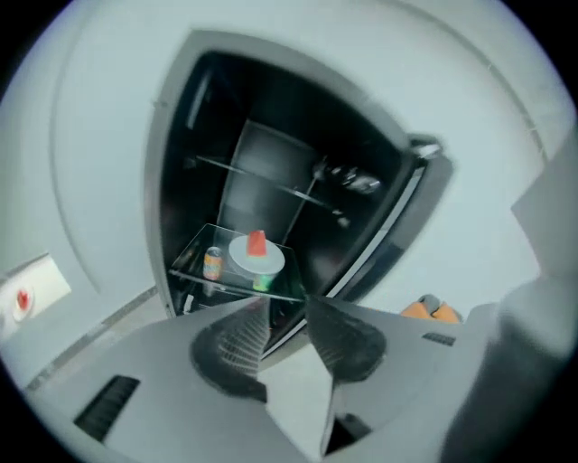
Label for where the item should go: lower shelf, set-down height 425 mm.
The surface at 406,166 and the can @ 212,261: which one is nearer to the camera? The surface at 406,166
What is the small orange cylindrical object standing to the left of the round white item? It is a drink can.
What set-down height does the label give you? The label gives a set-down height of 425 mm.
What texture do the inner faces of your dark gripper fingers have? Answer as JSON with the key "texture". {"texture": "ribbed"}
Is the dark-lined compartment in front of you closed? No, it is open and you can see inside it.
